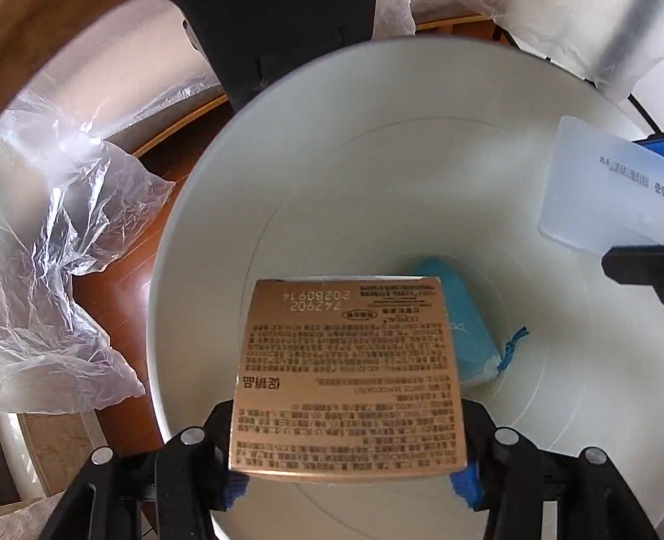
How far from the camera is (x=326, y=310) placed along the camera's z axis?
0.080m

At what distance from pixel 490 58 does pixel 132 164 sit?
0.493m

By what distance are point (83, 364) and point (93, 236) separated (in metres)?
0.166

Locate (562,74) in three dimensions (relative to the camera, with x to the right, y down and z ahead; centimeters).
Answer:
(10.7, -9.7, 10.3)

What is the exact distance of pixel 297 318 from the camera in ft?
0.260

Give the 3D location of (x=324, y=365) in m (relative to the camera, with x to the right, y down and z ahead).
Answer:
(-0.002, 0.022, 0.072)

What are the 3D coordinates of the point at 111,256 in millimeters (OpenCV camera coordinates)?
(-309, -26, 374)

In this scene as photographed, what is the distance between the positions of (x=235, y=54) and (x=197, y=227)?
2.38 inches

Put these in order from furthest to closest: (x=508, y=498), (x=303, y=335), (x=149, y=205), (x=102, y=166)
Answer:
1. (x=149, y=205)
2. (x=102, y=166)
3. (x=303, y=335)
4. (x=508, y=498)

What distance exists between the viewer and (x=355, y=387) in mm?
70

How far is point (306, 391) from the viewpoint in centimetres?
6.9

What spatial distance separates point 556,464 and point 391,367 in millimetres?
52

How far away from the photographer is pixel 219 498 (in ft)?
0.183

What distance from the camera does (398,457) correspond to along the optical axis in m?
0.060

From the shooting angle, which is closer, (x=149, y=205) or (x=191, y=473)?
(x=191, y=473)

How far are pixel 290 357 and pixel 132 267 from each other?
1.026m

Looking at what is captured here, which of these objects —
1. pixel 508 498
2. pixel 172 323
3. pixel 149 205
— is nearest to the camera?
pixel 508 498

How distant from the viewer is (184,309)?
103 millimetres

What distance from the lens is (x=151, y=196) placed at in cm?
46.8

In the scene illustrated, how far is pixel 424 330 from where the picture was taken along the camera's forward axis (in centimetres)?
7.6

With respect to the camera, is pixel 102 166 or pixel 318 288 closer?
pixel 318 288

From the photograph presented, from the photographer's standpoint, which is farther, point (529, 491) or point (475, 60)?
point (475, 60)
